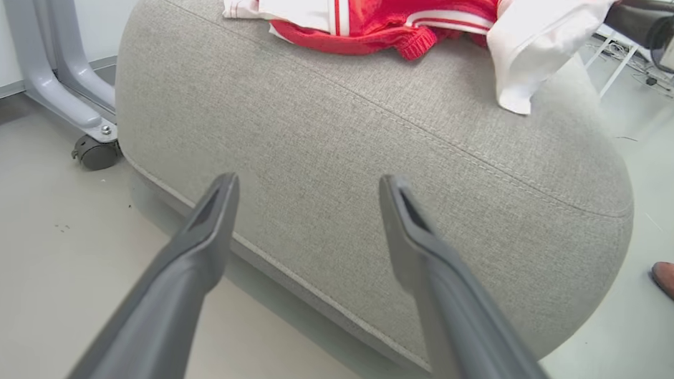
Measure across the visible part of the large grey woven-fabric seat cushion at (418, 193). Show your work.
Physical size ~ 52.1 cm
Edges: (116, 118), (628, 245)
Apparent size = sqrt((628 - 116)**2 + (245 - 118)**2) = 528 px
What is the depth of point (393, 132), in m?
0.28
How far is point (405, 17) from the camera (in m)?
0.30
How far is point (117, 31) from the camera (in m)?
0.70
